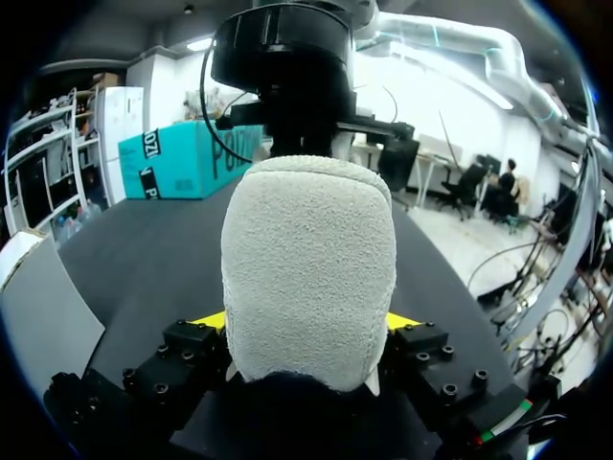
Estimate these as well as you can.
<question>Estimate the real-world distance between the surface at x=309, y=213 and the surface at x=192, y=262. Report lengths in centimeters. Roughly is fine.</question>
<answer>19</answer>
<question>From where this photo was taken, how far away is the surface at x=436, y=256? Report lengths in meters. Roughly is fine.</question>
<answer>0.24</answer>
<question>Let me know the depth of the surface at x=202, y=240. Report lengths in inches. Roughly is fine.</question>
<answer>9</answer>
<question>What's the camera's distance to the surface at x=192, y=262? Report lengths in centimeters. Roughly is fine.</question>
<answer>20</answer>
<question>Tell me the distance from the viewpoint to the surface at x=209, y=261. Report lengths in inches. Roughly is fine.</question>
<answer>8</answer>
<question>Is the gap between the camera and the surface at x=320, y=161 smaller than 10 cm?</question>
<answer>Yes.</answer>
